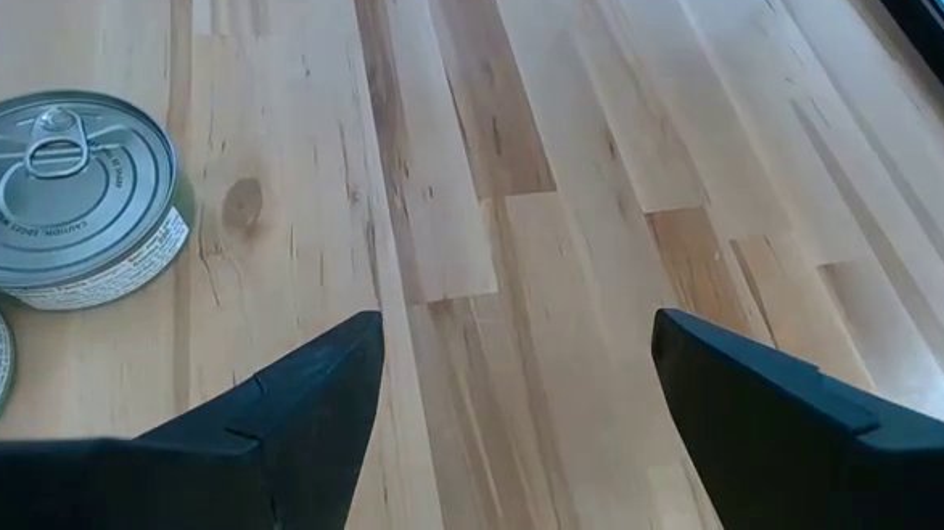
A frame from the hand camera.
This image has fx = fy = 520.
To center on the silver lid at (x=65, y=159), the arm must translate left.
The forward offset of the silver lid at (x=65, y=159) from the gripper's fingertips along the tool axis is 4 in.
